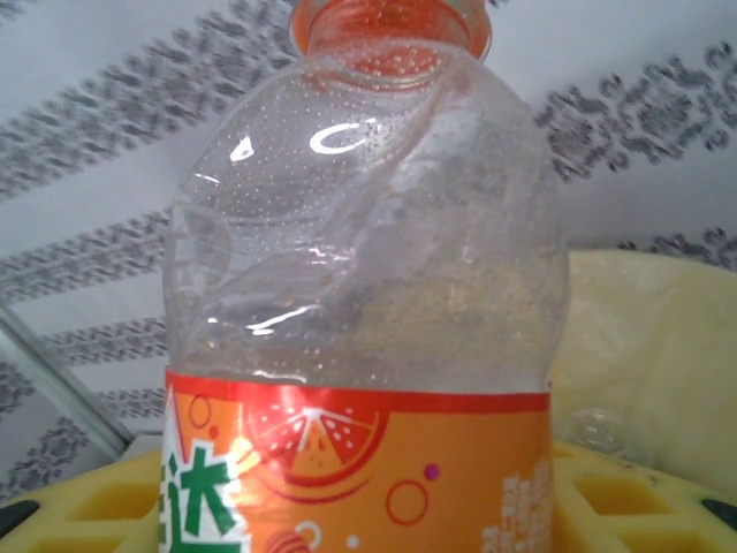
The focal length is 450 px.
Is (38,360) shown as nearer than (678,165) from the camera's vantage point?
No

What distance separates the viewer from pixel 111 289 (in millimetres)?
592

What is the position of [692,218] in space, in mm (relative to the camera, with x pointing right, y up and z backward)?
(247, 48, -342)

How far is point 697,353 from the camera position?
0.833 feet

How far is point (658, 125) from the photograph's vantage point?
311 millimetres

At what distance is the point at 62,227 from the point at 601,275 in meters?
0.582

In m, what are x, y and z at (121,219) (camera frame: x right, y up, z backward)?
(-0.280, 0.070, -0.509)

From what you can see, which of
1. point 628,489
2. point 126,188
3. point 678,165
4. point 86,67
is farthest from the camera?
point 126,188

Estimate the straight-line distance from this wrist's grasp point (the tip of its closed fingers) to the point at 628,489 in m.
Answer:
0.046

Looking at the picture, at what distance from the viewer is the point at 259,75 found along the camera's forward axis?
0.369 metres

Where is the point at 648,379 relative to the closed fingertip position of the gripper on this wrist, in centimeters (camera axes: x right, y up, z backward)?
(17.9, -2.8, -19.5)

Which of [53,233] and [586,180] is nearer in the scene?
[586,180]

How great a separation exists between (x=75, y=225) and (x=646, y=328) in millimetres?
588

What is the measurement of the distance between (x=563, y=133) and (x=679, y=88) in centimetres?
7.4

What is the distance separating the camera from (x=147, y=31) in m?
0.370

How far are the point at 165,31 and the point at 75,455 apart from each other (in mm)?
728

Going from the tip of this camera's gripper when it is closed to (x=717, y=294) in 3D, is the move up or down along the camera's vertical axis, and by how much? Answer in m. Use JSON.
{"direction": "up", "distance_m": 0.029}

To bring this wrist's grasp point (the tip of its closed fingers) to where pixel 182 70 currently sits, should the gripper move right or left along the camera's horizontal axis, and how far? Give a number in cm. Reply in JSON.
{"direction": "left", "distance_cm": 15.9}

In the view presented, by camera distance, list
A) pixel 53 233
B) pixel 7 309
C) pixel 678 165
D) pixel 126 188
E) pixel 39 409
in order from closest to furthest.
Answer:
pixel 678 165 < pixel 126 188 < pixel 53 233 < pixel 7 309 < pixel 39 409

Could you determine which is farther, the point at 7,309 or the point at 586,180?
the point at 7,309

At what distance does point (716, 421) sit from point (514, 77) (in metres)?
0.254

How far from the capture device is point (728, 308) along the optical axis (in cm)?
22.7

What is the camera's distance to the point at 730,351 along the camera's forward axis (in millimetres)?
235

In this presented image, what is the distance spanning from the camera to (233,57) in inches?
14.33

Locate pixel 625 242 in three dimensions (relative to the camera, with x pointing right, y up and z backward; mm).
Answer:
(210, 32, -367)

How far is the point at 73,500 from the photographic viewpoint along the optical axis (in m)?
0.064

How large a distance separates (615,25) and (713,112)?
89 mm
